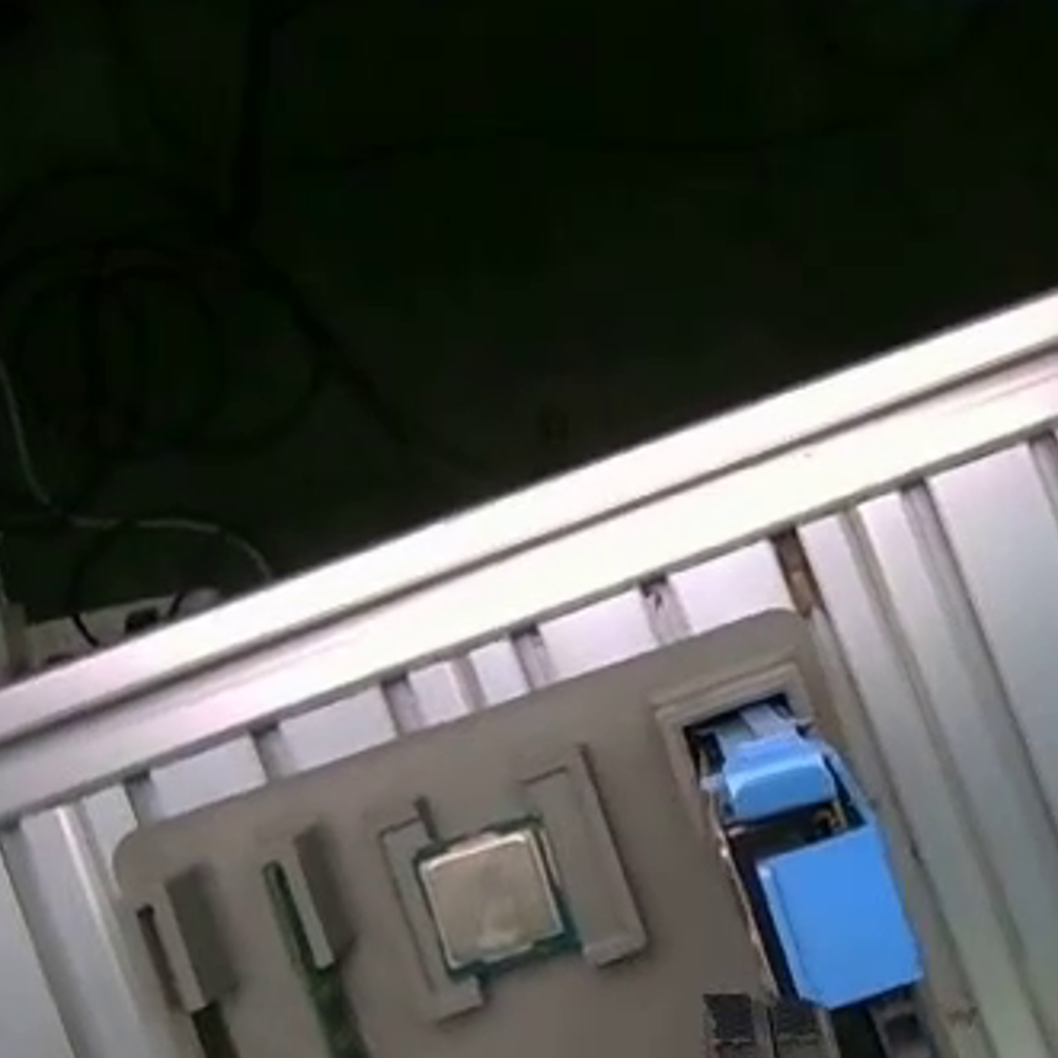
Measured across, the small silver chip comes to 1.3 inches.
